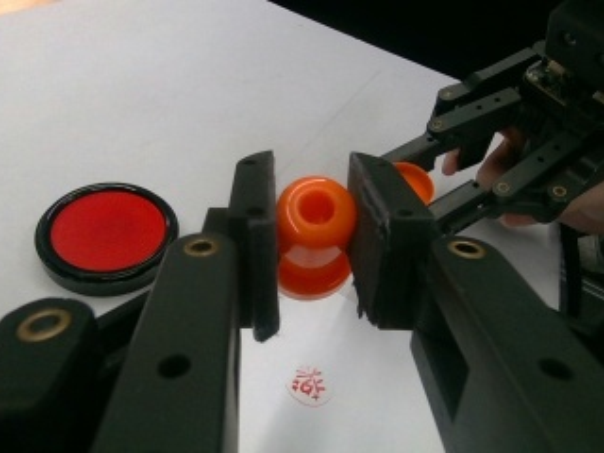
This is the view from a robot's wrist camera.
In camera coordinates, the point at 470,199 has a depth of 7.1in.
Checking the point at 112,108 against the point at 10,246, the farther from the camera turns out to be the point at 112,108.
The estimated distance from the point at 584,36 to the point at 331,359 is 7.0in.
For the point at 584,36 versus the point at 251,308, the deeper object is the point at 584,36.
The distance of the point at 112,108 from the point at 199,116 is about 2.5in.
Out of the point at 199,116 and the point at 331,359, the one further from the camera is the point at 199,116.
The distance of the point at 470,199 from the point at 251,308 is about 5.2in.
